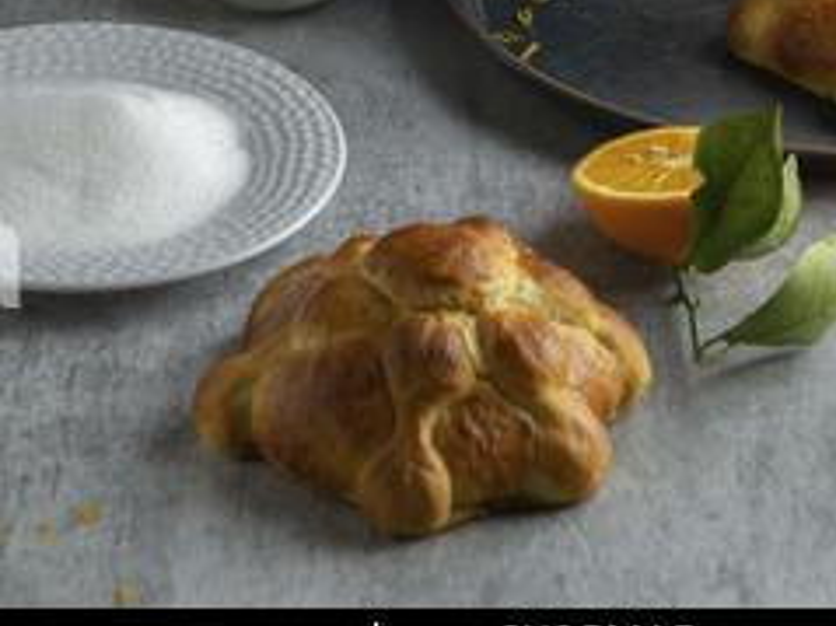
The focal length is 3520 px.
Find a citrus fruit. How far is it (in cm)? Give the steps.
Pixel: (641, 190)
Opposite edges: (638, 131), (648, 253)
Apparent size = √((648 - 638)² + (253 - 131)²) = 122 px
Physical size ≈ 3.9 cm
Depth = focal length × physical size / apparent size = 3520 × 3.9 / 122 = 112.5 cm
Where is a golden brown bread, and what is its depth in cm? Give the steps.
Pixel: (428, 375)
Opposite edges: (201, 382), (648, 375)
Apparent size = √((648 - 201)² + (382 - 375)²) = 447 px
Physical size ≈ 13.1 cm
Depth = focal length × physical size / apparent size = 3520 × 13.1 / 447 = 103.2 cm
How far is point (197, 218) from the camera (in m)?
1.129
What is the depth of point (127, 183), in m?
1.134
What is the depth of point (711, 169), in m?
1.089
